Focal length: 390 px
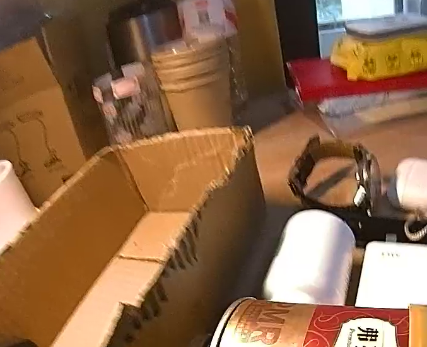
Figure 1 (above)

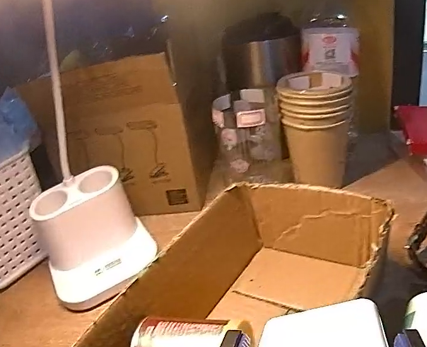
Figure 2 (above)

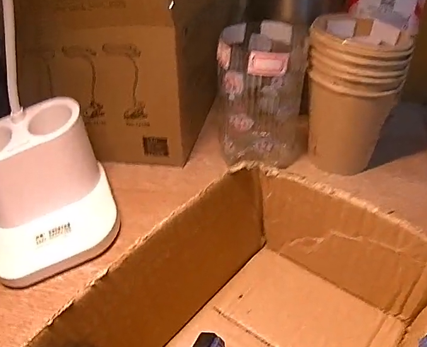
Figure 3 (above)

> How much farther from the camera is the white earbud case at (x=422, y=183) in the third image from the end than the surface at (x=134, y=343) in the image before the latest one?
0.040 m.
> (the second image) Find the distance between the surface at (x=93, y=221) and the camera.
Roughly 0.339 m.
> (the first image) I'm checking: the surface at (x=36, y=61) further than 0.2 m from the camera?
Yes.
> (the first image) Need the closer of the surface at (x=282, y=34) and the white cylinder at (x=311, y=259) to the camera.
The white cylinder at (x=311, y=259).
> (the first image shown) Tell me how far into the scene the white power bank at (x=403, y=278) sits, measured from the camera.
Roughly 0.172 m.
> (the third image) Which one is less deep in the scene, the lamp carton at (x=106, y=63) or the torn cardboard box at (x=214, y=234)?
The torn cardboard box.
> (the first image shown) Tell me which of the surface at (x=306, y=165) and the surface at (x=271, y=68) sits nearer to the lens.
The surface at (x=306, y=165).
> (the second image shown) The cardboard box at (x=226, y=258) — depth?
Roughly 0.296 m.
